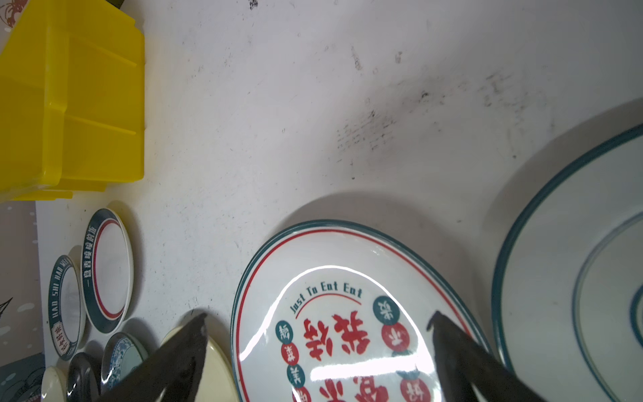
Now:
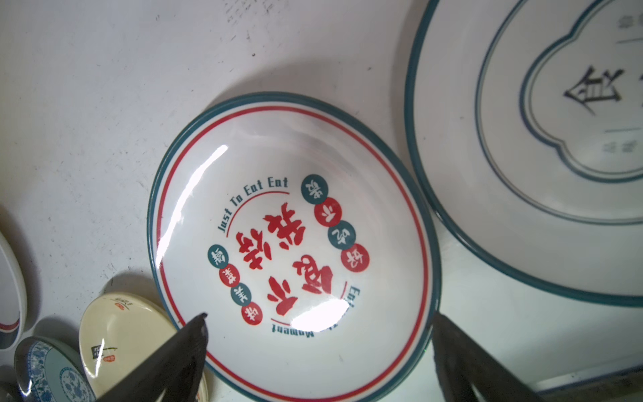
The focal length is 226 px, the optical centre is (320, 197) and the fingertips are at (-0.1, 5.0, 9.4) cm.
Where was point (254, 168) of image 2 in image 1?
[334, 271]
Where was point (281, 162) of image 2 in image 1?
[360, 275]
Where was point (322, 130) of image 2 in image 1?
[404, 269]
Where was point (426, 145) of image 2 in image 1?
[511, 320]
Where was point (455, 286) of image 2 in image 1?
out of view
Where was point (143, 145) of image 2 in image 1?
[247, 216]
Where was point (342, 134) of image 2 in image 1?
[424, 279]
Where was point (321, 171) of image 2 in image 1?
[395, 298]
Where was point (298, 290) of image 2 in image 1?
[351, 397]
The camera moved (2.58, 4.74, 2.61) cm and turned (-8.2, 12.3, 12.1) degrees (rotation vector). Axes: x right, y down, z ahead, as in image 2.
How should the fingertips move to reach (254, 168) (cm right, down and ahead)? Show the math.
Match in image 1: (334, 271)
Lens distortion: small, but non-square pixels can throw off triangulation
Estimated depth ≈ 15.0 cm
Right of the camera = (x − centre x) × depth / focal length = (254 − 320) × 15.0 / 226 = -4.4 cm
Down from the camera = (y − centre y) × depth / focal length = (168 − 197) × 15.0 / 226 = -1.9 cm
From the fingertips = (right, down, depth) − fingertips = (-4.4, -1.9, 15.0) − (-0.1, 5.0, 9.4) = (-4.3, -6.9, 5.6) cm
Between the fingers? no
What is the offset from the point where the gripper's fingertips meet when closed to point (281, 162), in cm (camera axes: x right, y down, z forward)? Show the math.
Match in image 1: (360, 275)
Lens distortion: small, but non-square pixels can throw off triangulation
Estimated depth ≈ 14.4 cm
Right of the camera = (x − centre x) × depth / focal length = (281 − 320) × 14.4 / 226 = -2.5 cm
Down from the camera = (y − centre y) × depth / focal length = (162 − 197) × 14.4 / 226 = -2.2 cm
From the fingertips = (right, down, depth) − fingertips = (-2.5, -2.2, 14.4) − (-0.1, 5.0, 9.4) = (-2.4, -7.2, 5.0) cm
Between the fingers? no
